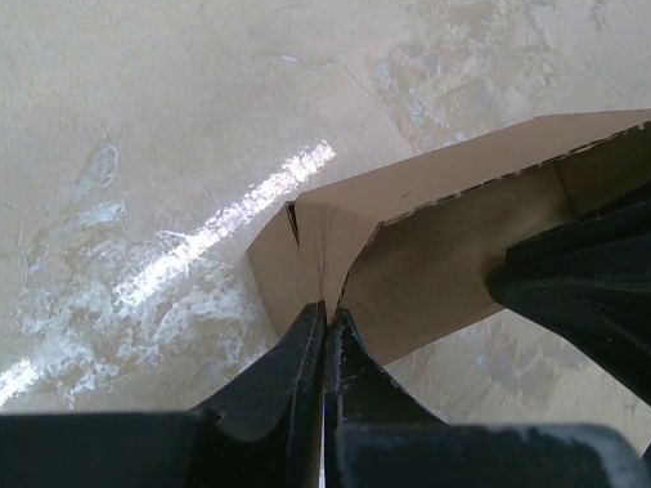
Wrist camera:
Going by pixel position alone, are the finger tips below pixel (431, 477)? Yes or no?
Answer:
No.
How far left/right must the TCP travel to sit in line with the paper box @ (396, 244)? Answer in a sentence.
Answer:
The lateral shift required before the jaws line up with the paper box @ (396, 244) is 2.3 cm to the right.
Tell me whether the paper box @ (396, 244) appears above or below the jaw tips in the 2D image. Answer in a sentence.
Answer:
The paper box @ (396, 244) appears above the jaw tips in the 2D image.
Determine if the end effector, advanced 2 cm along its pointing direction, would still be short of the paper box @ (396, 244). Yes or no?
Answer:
yes
